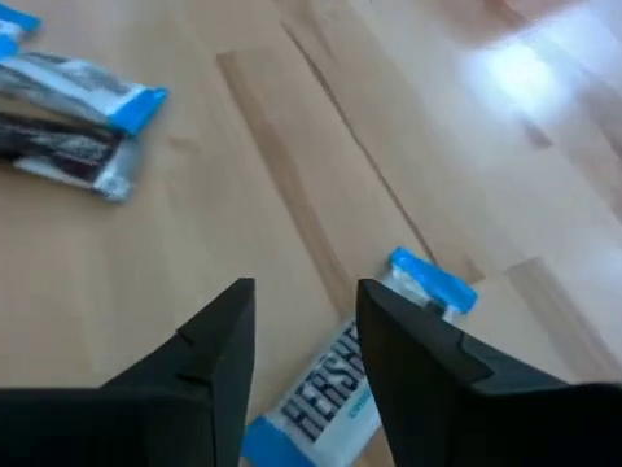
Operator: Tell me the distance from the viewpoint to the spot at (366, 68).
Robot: It's roughly 21.8 centimeters from the lens.
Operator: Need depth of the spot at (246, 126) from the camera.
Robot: About 19.3 centimeters from the camera.
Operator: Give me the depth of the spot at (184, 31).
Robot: The camera is 21.8 centimeters from the spot at (184, 31).
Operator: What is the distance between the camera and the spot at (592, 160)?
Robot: Somewhere near 20.4 centimeters.
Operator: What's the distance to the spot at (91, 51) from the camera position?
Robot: The camera is 20.5 centimeters from the spot at (91, 51).
